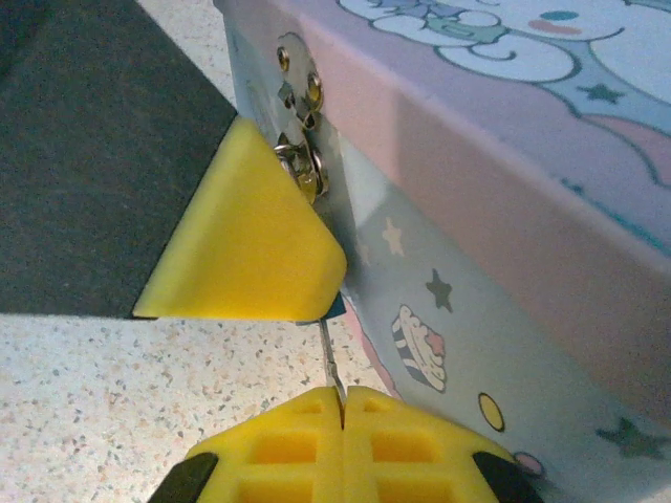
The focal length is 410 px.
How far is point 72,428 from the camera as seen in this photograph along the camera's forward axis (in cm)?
17.2

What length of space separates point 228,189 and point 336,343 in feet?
0.366

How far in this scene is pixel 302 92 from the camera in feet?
0.258

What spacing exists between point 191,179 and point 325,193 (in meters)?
0.036

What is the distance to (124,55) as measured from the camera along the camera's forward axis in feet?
0.188

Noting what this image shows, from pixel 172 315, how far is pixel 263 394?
0.108 meters

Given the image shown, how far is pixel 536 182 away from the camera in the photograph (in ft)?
0.126

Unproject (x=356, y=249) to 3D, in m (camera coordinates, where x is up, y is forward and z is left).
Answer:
(0.001, 0.088, -0.004)

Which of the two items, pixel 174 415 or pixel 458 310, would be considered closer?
pixel 458 310

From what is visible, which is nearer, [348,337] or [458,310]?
[458,310]

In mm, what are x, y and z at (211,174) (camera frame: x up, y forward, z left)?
(13, 63, 19)

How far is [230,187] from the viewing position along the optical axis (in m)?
0.063

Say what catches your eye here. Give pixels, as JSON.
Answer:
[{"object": "key", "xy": [329, 358]}]

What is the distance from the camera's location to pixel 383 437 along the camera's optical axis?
0.072 m

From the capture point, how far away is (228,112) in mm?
65

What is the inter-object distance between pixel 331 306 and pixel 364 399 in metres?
0.020

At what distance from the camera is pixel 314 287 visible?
8.0 centimetres

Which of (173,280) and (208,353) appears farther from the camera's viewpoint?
(208,353)
